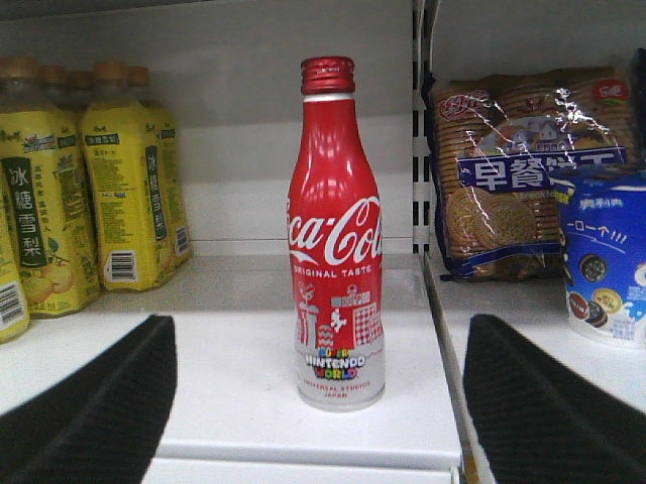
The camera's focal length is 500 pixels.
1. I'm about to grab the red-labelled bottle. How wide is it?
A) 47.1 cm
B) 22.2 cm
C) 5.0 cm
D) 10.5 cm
C)
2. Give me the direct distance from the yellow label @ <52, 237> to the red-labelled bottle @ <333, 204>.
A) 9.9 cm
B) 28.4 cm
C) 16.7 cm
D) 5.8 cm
B)
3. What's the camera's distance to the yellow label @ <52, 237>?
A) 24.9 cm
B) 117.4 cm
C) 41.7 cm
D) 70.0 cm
C)
